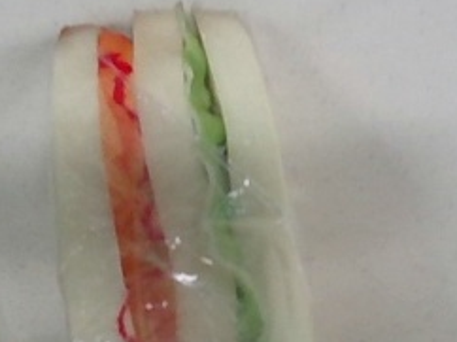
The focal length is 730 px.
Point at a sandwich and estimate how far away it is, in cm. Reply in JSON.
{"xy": [184, 337], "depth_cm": 15.1}
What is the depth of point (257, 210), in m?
0.157
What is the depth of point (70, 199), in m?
0.159
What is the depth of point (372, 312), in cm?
20.2
